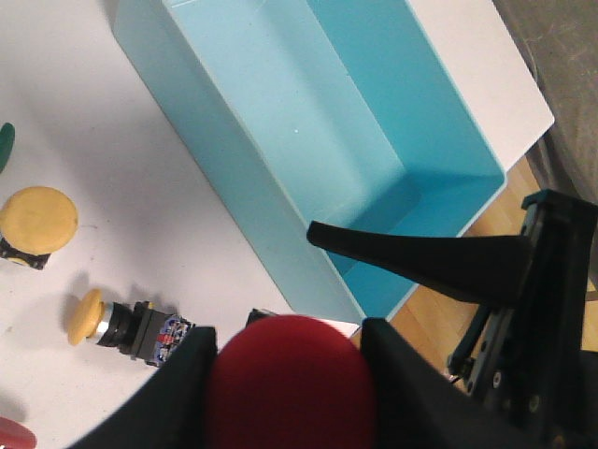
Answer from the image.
Input: What distance separates the spot at pixel (576, 412) from the camera (cm)? Reply in plain English.
Output: 14.3 centimeters from the camera.
Input: Is the spot at pixel (323, 135) at a shallower depth than the spot at pixel (19, 400)?
Output: No.
Input: Tell me how far into the scene the spot at pixel (53, 183) sits, measured from the camera. Measure in cm. Reply in plain English.
Output: Approximately 33.4 centimeters.
